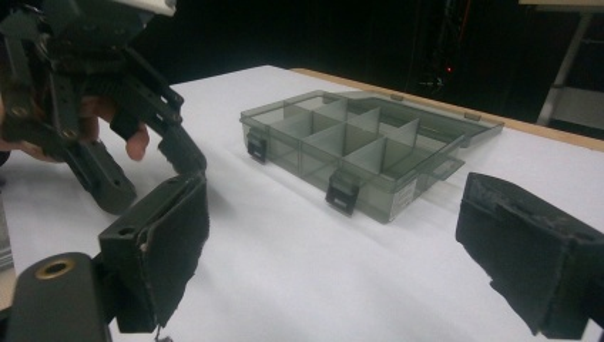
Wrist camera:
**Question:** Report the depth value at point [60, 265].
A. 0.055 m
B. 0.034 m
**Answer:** A. 0.055 m

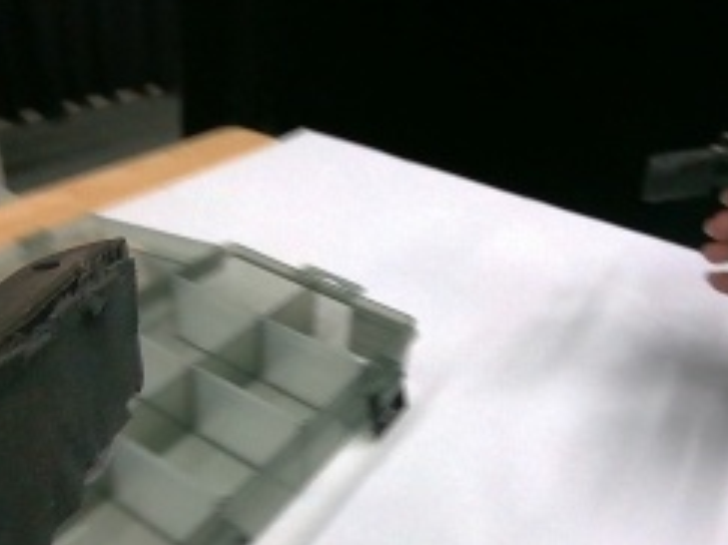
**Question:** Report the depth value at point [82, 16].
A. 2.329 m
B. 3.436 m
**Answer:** A. 2.329 m

